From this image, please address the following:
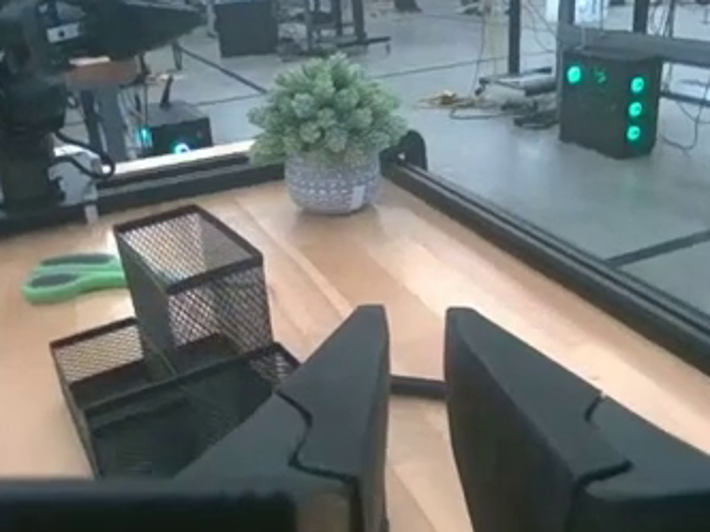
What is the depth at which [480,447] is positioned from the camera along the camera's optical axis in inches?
3.42

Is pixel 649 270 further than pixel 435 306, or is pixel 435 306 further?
pixel 649 270

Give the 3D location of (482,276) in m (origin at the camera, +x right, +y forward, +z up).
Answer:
(0.100, 0.548, -0.008)

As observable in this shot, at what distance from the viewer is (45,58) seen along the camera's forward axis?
547 mm

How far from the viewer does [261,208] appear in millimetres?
737

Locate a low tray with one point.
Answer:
(176,353)

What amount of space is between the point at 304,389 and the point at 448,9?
17.975 feet

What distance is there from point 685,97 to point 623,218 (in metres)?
1.59

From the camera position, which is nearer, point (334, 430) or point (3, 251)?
point (334, 430)

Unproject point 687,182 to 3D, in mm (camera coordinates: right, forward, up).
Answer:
(1582, 3249, 399)

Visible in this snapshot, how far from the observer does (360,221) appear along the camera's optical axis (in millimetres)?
682

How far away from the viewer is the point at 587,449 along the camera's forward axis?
0.06m

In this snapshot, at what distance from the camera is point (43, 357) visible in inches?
19.07

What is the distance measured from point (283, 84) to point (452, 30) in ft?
15.58

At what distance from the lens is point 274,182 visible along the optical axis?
32.31 inches

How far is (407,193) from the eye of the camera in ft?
2.44

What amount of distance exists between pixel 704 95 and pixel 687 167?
0.96m

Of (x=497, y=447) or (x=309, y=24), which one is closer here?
(x=497, y=447)
